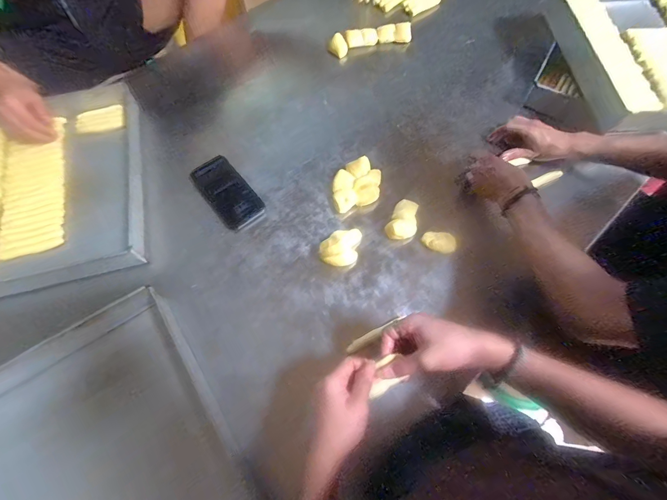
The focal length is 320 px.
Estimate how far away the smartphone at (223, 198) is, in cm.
62.5
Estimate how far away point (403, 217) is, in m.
0.583
